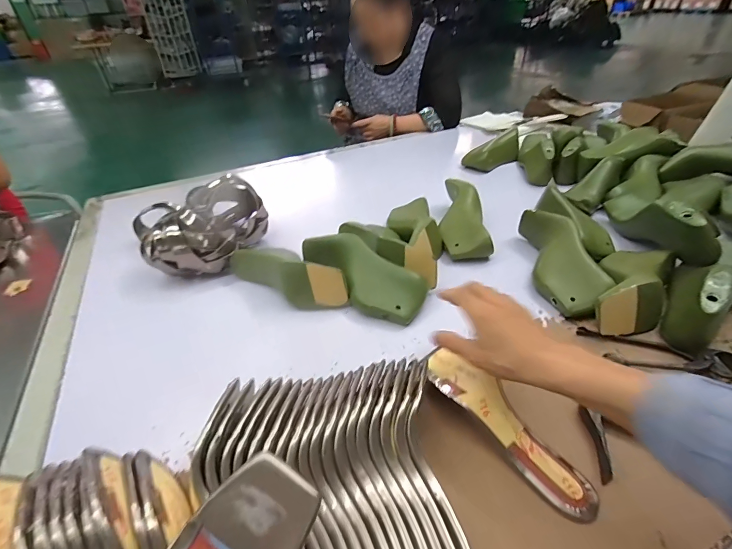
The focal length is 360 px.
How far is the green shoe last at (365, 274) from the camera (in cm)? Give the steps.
Edges: (304, 239), (418, 312)
Actual size ~ 21.8 cm
Size in pixels = sqrt((418 - 304)**2 + (312 - 239)**2) = 135 px
Distance = focal length * actual size / size in pixels = 360 * 21.8 / 135 = 58.1 cm
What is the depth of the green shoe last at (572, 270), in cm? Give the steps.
Edges: (523, 211), (593, 313)
Actual size ~ 20.3 cm
Size in pixels = sqrt((593 - 523)**2 + (313 - 211)**2) = 124 px
Distance = focal length * actual size / size in pixels = 360 * 20.3 / 124 = 58.9 cm
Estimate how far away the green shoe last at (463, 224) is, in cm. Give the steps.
Edges: (450, 178), (474, 259)
Actual size ~ 16.9 cm
Size in pixels = sqrt((474 - 450)**2 + (259 - 178)**2) = 84 px
Distance = focal length * actual size / size in pixels = 360 * 16.9 / 84 = 72.4 cm
